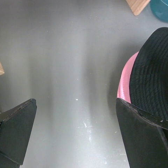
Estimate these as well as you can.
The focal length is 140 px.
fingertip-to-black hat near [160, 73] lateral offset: 12.5 centimeters to the right
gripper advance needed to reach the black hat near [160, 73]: 6.0 centimeters
